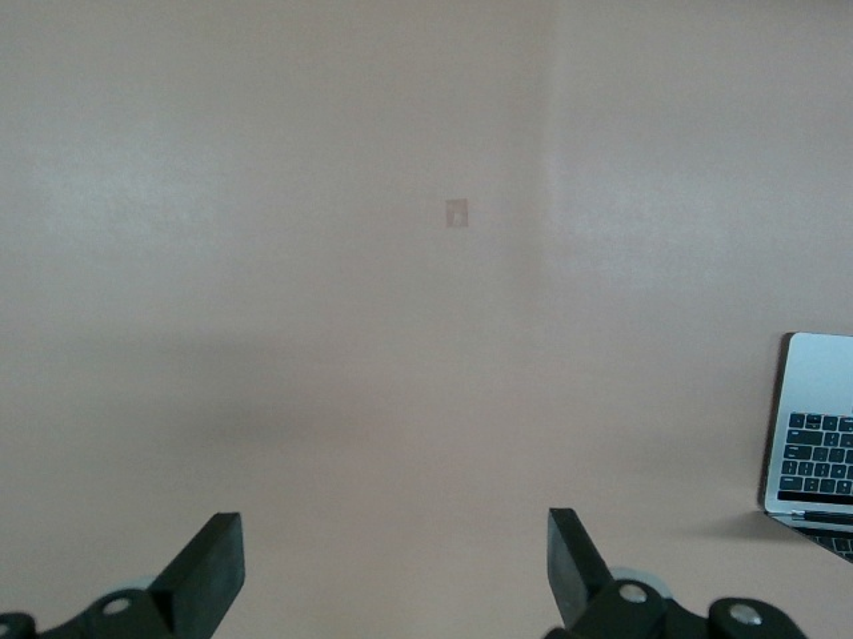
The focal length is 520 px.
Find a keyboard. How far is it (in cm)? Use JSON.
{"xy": [819, 439], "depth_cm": 58.3}
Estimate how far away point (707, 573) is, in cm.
60.5
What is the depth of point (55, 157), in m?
0.55
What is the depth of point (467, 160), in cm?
55.3
